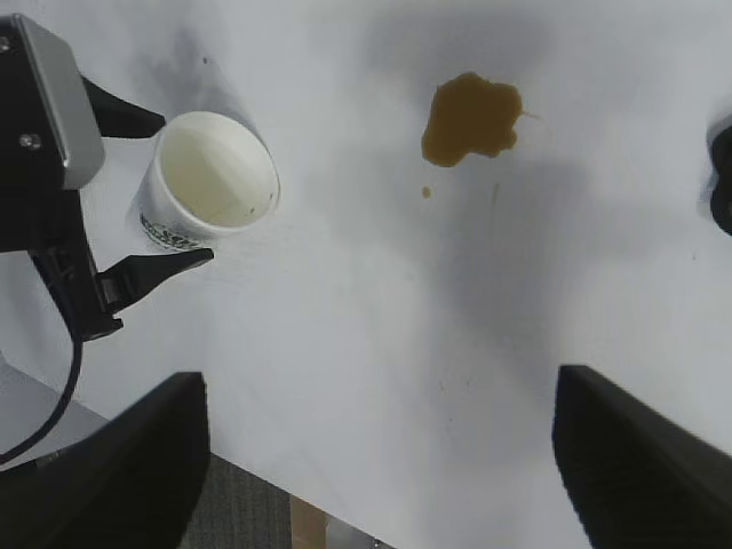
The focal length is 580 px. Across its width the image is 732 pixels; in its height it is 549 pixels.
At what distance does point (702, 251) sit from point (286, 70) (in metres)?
0.267

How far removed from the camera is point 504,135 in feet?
1.017

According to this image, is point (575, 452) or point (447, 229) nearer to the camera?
point (575, 452)

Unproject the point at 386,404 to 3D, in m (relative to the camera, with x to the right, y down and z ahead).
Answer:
(0.009, 0.089, 0.378)

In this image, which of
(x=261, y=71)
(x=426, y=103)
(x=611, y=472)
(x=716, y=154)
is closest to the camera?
(x=611, y=472)

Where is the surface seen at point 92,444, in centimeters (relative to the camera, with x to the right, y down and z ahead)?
(-4.3, 2.7, 9.0)

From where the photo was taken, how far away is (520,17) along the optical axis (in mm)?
297

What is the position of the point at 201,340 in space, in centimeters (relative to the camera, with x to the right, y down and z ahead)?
(-13.7, 5.9, 47.0)

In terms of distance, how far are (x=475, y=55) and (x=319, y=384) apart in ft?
0.771

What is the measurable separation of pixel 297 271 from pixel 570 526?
225mm

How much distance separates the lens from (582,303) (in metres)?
0.300

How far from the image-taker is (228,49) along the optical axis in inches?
16.27

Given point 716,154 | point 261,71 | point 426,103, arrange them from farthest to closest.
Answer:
1. point 261,71
2. point 426,103
3. point 716,154

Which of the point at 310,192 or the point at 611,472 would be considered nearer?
the point at 611,472

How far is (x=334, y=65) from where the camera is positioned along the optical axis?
36.5cm

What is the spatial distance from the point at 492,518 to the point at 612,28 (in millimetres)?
272

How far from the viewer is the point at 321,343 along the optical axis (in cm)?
40.1

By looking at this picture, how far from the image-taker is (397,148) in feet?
1.138

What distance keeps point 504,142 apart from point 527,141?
0.012 metres

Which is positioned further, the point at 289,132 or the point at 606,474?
the point at 289,132

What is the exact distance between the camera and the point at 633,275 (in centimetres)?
28.5

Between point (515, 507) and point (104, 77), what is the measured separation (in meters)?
0.456

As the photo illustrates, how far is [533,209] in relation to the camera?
0.306m
